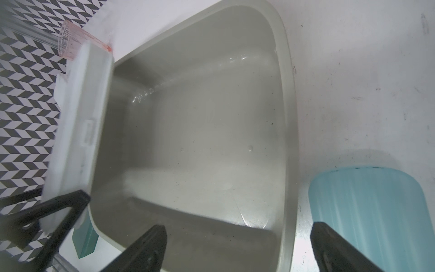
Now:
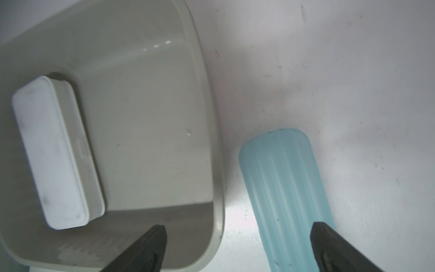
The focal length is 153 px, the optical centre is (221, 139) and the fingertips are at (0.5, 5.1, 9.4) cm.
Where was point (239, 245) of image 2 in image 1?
out of view
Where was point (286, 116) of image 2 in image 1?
[381, 150]
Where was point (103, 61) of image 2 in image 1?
[183, 74]
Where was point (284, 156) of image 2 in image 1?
[375, 199]
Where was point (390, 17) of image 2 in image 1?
out of view
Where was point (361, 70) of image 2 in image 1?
out of view
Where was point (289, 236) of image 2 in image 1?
out of view
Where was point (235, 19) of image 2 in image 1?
[322, 33]
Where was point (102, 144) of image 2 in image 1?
[168, 144]
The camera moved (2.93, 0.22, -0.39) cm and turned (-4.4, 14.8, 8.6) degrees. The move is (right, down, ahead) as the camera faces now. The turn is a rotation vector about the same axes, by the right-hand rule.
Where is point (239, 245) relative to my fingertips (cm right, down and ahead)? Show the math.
In image 1: out of view, so can't triangulate
Depth by eye ≈ 19.2 cm
Right of the camera ≈ 2.2 cm
Down from the camera ≈ 12.5 cm
From the fingertips = (right, down, depth) - fingertips = (2.2, 12.5, 19.2) - (0.5, 5.1, 9.4) = (1.7, 7.4, 9.8) cm
Between the fingers? no
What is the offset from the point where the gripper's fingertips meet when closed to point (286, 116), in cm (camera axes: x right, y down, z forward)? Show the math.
In image 1: (381, 150)
Lens distortion: small
With the camera's turn undone = (381, 150) rotated by (4.4, -14.8, -8.6) degrees = (314, 120)
Parallax in x = 314 - 286 = 28 px
Pixels from centre = 314 - 221 = 93 px
Depth = (focal length · move right - pixels from centre · move ahead) / parallax = (153 · 2.93 - 93 · (-0.39)) / 28 = (448.29 - (-36.27)) / 28 = 484.56 / 28 = 17.3 cm
Right of the camera ≈ 7.3 cm
Down from the camera ≈ -2.4 cm
From the fingertips = (right, down, depth) - fingertips = (7.3, -2.4, 17.3) - (0.5, 5.1, 9.4) = (6.8, -7.5, 7.9) cm
Between the fingers? no
